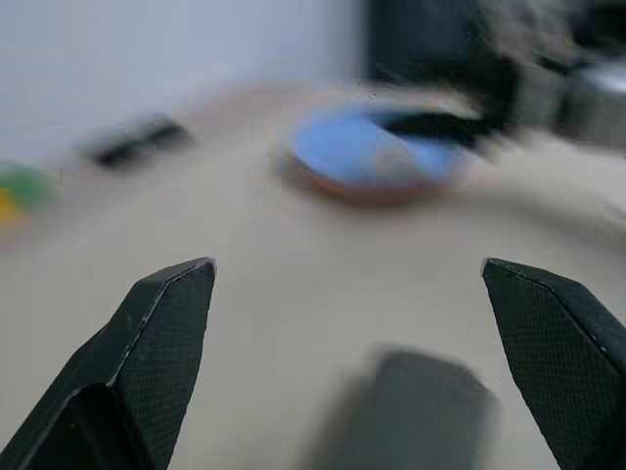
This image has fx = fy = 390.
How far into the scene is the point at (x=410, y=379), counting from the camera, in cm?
19.0
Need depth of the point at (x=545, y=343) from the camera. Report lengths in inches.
2.9
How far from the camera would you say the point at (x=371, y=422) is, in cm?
17.5
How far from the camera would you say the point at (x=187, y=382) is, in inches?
3.1
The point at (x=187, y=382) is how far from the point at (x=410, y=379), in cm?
13.9
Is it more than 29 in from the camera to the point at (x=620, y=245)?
Nope
